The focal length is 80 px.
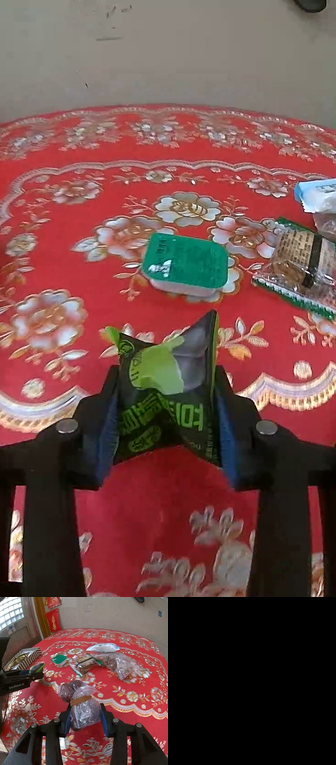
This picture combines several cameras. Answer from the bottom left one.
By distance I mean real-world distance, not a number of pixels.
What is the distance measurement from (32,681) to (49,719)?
14.3 centimetres

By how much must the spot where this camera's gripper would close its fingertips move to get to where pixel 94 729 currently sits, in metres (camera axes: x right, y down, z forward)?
(0.013, 0.043, -0.007)

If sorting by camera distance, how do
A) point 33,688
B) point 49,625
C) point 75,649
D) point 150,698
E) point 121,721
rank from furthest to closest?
point 49,625
point 75,649
point 33,688
point 150,698
point 121,721

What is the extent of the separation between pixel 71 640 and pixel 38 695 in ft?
1.07

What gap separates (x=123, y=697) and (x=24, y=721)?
24.0 cm

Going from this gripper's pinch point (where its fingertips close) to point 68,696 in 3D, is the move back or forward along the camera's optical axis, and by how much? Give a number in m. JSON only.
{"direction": "back", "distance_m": 0.022}

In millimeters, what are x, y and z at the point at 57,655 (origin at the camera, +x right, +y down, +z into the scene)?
(-91, -88, 258)

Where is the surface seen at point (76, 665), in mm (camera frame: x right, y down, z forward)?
(-21, -42, 210)

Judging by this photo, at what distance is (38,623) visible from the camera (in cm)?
55.3

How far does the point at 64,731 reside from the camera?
0.203ft

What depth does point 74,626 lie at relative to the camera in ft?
1.94

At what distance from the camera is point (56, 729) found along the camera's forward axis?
0.06m

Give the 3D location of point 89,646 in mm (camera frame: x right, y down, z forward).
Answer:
(21, -149, 316)

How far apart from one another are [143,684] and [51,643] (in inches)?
19.16

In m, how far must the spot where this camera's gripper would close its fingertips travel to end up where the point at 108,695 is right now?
0.06

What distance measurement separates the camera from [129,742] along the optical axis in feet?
0.30

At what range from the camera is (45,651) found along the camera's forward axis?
0.34 metres

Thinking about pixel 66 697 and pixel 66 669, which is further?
pixel 66 669

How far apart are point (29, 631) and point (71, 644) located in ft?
1.92

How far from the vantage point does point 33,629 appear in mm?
549

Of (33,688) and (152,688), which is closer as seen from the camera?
(152,688)

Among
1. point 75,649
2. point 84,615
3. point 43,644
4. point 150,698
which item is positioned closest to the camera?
point 150,698

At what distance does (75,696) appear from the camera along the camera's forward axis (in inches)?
3.99

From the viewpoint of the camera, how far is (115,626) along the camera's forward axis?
0.46 metres

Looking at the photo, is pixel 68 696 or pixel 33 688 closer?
pixel 68 696

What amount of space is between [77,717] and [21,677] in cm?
13.6

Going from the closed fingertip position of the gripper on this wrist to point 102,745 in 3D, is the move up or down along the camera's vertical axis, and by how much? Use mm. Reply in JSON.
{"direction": "down", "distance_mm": 66}
